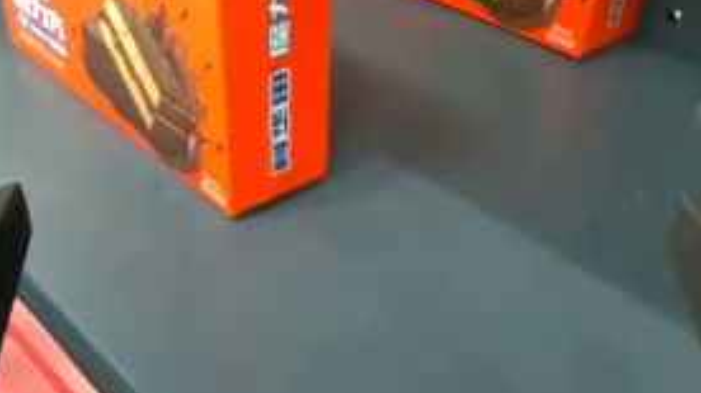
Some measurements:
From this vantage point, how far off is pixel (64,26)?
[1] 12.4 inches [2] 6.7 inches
[1]
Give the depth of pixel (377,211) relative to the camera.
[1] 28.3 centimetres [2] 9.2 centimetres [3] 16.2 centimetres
[1]
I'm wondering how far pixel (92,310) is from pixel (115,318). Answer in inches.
0.3 inches.
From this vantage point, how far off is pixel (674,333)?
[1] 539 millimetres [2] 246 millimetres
[2]
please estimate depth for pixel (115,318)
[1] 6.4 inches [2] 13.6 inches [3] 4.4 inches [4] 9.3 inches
[4]
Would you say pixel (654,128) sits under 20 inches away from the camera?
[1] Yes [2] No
[1]
